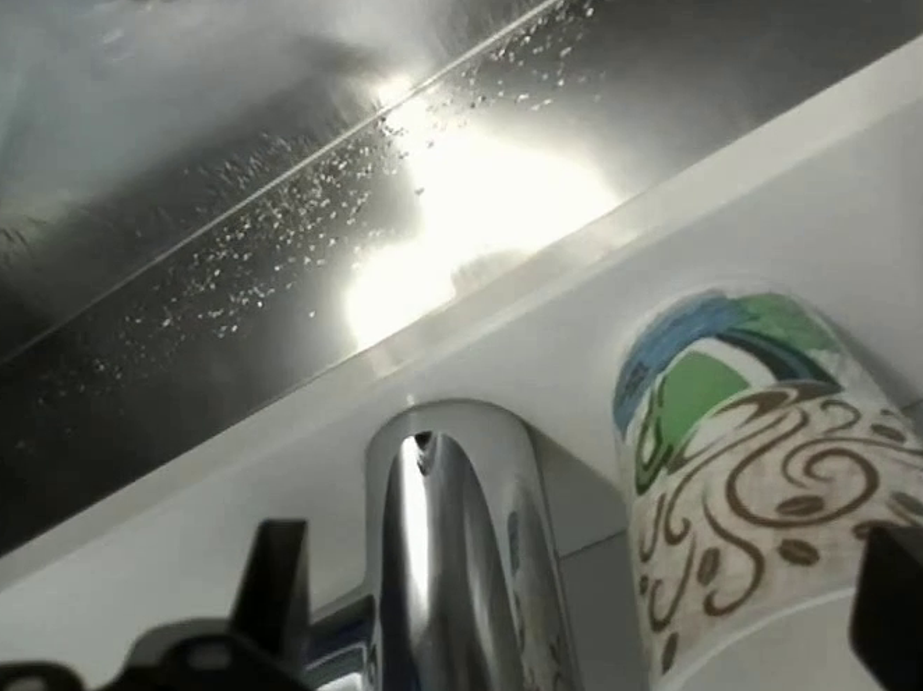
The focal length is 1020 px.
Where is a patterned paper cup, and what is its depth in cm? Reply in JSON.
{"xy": [780, 460], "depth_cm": 21.2}
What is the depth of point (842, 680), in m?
0.206
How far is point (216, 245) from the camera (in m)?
0.451
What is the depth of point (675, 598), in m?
0.210
